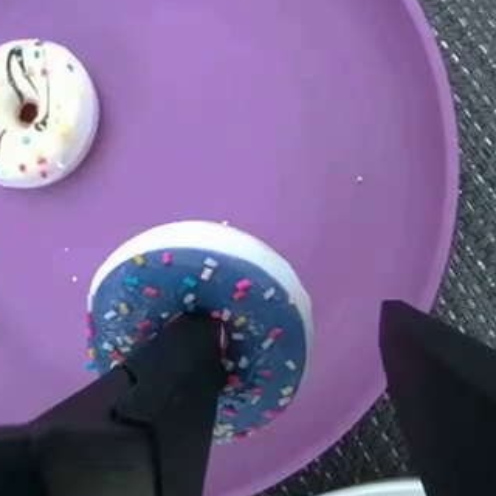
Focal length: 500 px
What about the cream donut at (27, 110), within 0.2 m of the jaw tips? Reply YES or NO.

YES.

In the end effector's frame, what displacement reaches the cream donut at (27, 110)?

0.082 m left / 0.036 m up / 0.066 m forward.

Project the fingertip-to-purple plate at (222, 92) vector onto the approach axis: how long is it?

~0.068 m.

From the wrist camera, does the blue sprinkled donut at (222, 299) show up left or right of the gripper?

Left.

